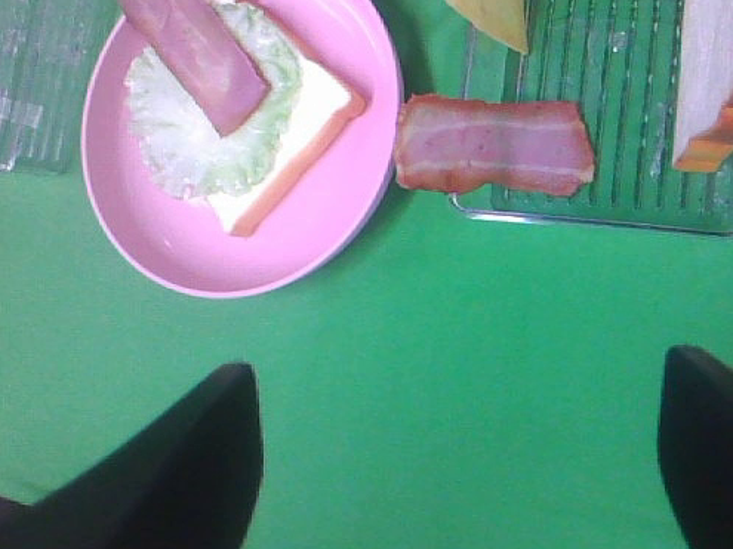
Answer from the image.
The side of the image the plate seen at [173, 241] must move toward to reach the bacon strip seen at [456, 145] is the right.
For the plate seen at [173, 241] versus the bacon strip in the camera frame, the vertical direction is down.
